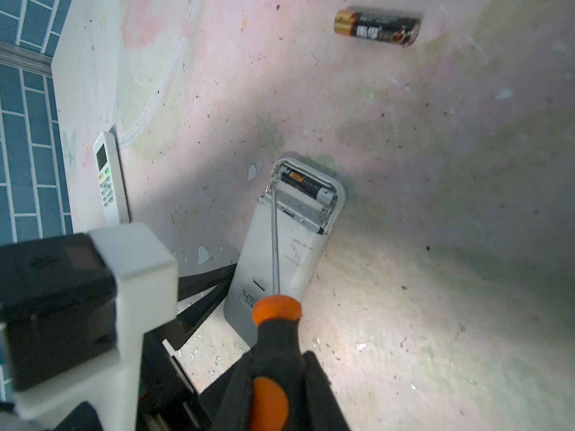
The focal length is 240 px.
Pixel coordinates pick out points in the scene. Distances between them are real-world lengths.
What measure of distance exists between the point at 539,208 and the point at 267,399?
0.125 metres

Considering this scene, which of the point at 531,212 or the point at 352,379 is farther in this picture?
the point at 352,379

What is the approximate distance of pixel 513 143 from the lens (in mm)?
109

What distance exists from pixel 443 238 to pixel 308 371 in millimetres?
94

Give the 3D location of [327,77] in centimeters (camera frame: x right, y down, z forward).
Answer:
(2.4, -7.9, 15.5)

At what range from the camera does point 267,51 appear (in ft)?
0.594

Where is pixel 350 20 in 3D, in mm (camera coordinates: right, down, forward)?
(34, -99, 138)

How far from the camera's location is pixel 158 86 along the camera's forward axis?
273 mm

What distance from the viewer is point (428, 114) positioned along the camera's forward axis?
0.412ft

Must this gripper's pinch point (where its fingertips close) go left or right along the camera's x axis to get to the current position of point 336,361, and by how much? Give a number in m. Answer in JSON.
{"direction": "right", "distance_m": 0.037}

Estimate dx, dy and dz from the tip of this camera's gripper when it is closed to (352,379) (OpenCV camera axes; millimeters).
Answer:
(46, 43, 61)

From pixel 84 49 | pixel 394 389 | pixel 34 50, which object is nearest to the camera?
pixel 394 389

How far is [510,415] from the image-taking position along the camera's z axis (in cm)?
11.1

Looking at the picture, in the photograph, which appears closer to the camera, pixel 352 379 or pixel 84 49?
pixel 352 379

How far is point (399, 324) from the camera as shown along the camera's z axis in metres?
0.136

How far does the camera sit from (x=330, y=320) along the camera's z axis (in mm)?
160

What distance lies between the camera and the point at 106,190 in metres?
0.340

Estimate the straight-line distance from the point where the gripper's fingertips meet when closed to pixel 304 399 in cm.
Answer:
3.1

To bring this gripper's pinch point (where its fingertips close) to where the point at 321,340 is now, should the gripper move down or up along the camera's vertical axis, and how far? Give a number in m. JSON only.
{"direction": "down", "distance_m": 0.026}

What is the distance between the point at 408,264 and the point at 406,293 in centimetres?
1.5

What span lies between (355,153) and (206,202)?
0.147m

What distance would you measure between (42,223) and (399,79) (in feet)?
2.436

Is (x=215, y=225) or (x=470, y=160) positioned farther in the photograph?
(x=215, y=225)

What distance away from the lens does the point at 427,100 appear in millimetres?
126

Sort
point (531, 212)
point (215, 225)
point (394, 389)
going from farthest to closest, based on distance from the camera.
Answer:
point (215, 225)
point (394, 389)
point (531, 212)

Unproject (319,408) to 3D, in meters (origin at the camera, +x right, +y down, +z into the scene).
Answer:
(0.007, 0.043, 0.056)

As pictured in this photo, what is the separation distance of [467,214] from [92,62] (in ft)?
1.753
